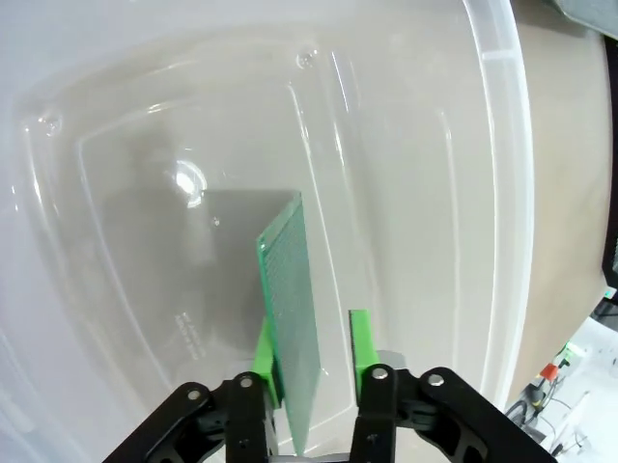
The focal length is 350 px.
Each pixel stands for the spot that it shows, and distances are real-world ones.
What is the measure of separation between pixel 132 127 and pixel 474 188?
0.24 metres

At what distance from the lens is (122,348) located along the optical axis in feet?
0.55

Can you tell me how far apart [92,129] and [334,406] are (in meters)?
0.24

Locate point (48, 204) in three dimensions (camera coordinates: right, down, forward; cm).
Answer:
(-12.5, -1.6, 13.5)

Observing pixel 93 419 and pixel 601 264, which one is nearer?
pixel 93 419

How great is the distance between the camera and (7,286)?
0.13 meters

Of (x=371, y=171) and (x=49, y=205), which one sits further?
(x=371, y=171)

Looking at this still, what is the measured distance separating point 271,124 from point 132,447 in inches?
6.18

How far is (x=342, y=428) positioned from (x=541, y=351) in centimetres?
35.4

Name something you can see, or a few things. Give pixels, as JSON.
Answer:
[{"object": "PCB", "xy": [290, 309]}]

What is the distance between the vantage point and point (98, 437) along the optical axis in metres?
0.17

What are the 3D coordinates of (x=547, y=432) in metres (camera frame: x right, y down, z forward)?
(0.806, 0.663, 0.848)

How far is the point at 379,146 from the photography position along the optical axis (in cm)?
20.9

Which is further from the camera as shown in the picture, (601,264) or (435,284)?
(601,264)

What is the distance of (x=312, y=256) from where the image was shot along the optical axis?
0.672 ft

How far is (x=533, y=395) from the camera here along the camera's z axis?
2.480ft

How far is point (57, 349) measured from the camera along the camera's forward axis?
15.0cm

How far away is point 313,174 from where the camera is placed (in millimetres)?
192
